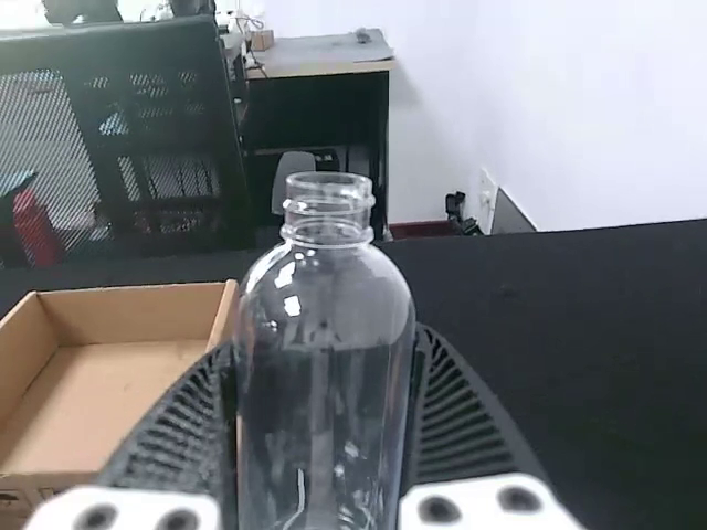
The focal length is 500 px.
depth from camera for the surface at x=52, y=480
0.254 m.
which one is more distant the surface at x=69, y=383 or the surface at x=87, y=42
The surface at x=87, y=42.
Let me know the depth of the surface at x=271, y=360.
0.108 m.
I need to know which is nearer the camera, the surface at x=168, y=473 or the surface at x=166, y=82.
The surface at x=168, y=473.
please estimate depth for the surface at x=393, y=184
1.821 m.
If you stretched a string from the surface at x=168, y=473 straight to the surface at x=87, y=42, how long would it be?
0.641 m.
